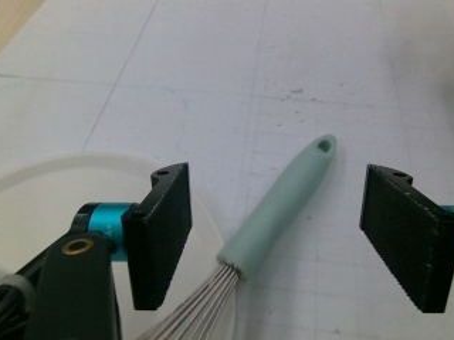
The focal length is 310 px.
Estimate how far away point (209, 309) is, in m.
0.17
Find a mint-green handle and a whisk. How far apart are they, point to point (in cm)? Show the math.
Mint-green handle: pixel (243, 252), depth ≈ 17.5 cm
Whisk: pixel (189, 323), depth ≈ 16.0 cm
Offset in the image plane ≈ 4.3 cm
Depth offset = 17.5 - 16.0 = 1.5 cm
Distance = √(offset in the image plane² + depth offset²) = √(4.3² + 1.5²) = 4.6 cm
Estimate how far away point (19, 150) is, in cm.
23.8
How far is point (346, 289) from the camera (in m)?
0.18
